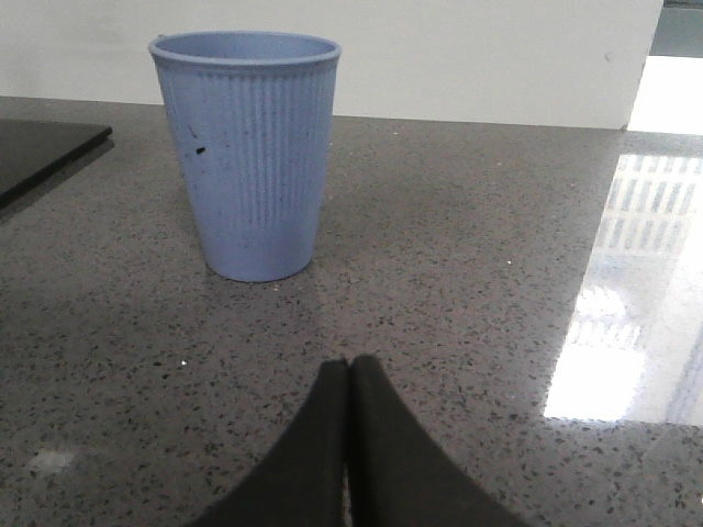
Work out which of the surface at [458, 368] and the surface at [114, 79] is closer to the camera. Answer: the surface at [458, 368]
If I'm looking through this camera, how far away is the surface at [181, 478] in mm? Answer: approx. 170mm
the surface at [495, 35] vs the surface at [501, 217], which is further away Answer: the surface at [495, 35]
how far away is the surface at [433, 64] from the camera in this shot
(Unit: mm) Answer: approx. 517mm
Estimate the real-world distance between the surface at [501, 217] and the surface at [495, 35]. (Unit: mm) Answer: approx. 240mm
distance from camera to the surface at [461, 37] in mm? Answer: approx. 506mm
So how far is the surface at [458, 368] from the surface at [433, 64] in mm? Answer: approx. 376mm
